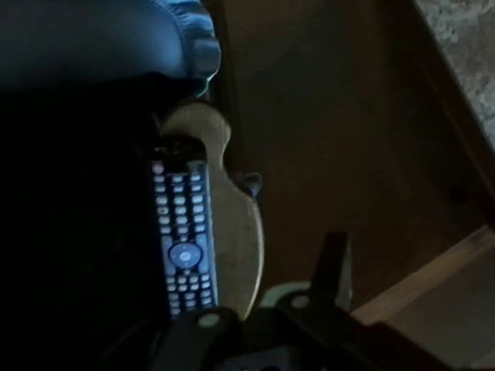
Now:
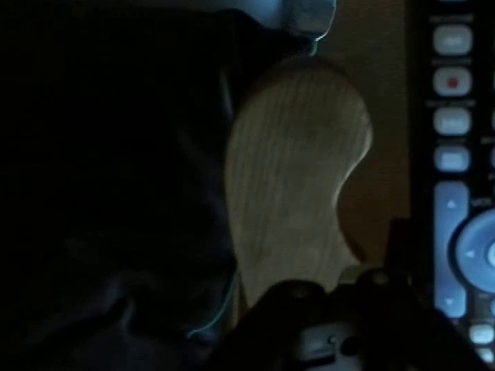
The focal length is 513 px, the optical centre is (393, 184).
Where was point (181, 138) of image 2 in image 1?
[137, 155]
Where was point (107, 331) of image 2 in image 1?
[121, 264]
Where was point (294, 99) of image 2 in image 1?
[185, 120]
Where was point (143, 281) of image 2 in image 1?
[134, 236]
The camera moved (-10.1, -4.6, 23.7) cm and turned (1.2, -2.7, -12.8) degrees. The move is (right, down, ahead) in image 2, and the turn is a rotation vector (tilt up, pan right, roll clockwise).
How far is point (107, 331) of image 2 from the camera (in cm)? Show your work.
Match in image 1: (121, 264)
Lens distortion: small
Corrected for the turn = (121, 264) rotated by (-1.2, 2.7, 12.8) degrees = (139, 215)
Parallax in y = 215 - 331 = -116 px
Pixels from centre = 215 - 184 = 31 px
Depth = (focal length * move down - pixels from centre * move ahead) / parallax = (513 * (-4.6) - 31 * 23.7) / (-116) = (-2359.8 - 734.7) / (-116) = -3094.5 / (-116) = 26.7 cm
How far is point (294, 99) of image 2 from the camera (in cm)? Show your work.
Match in image 1: (185, 120)
Lens distortion: small
Corrected for the turn = (185, 120) rotated by (-1.2, 2.7, 12.8) degrees = (231, 91)
Parallax in x = 231 - 294 = -63 px
Pixels from centre = 231 - 393 = -162 px
Depth = (focal length * move right - pixels from centre * move ahead) / parallax = (513 * (-10.1) - (-162) * 23.7) / (-63) = (-5181.3 - (-3839.4)) / (-63) = -1341.9 / (-63) = 21.3 cm
